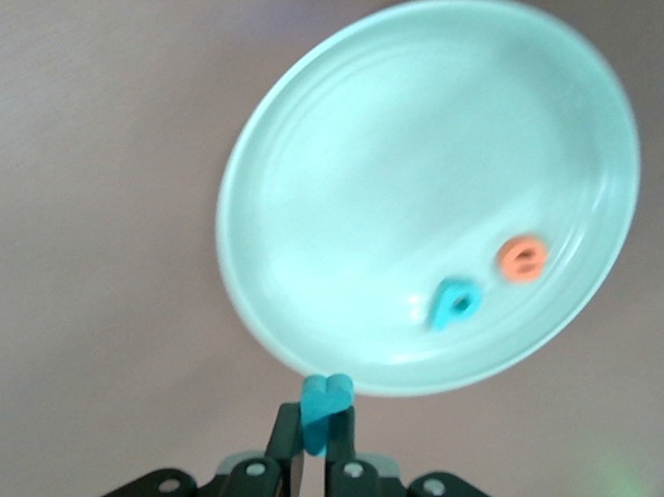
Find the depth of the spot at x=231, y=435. approximately 31.4 cm
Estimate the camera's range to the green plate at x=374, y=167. approximately 23.2 cm
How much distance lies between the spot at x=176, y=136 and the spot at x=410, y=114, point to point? approximately 10.6 cm
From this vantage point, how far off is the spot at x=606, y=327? approximately 30.2 cm
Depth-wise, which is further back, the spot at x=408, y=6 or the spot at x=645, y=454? the spot at x=645, y=454
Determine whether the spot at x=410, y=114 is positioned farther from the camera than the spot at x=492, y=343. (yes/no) no
